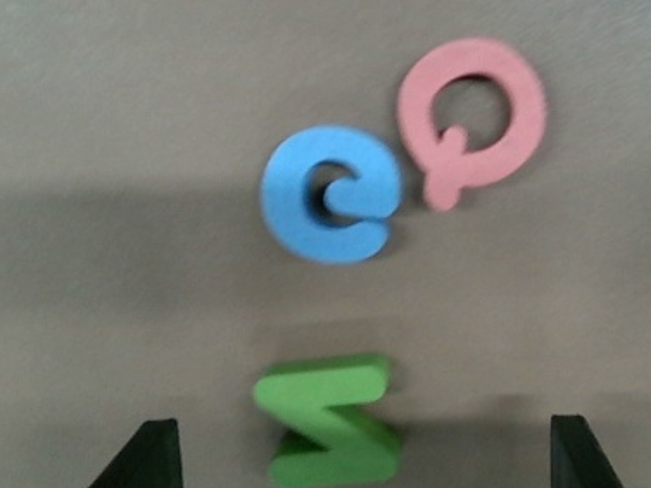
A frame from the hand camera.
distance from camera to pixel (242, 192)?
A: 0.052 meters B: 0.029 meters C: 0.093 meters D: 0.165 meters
D: 0.165 meters
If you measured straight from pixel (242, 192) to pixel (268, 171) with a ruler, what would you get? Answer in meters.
0.014 meters
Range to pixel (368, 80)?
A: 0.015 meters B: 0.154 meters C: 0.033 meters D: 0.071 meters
B: 0.154 meters
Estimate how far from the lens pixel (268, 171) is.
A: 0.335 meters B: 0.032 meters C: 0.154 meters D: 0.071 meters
C: 0.154 meters
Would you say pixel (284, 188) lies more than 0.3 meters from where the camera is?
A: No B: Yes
A: No
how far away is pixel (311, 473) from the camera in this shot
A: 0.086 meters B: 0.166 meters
B: 0.166 meters
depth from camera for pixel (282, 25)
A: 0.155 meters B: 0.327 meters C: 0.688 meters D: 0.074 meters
A: 0.155 meters
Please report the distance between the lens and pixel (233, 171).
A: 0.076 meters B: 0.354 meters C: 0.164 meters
C: 0.164 meters
